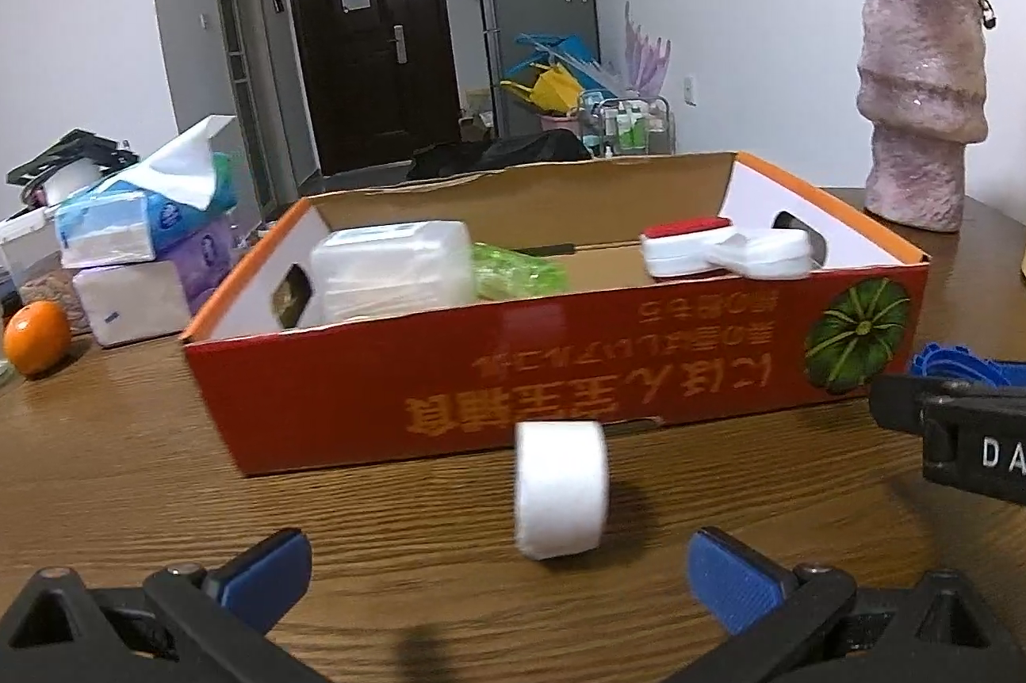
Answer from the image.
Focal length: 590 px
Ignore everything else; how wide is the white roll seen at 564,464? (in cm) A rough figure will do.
3 cm, roughly.
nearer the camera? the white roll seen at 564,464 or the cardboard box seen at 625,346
The white roll, it seems.
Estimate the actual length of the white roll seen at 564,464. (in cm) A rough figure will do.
Maybe 4 cm.
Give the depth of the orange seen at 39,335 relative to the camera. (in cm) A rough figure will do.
It's about 37 cm away.
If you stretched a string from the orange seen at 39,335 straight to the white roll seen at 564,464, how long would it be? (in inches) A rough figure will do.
They're about 17 in apart.
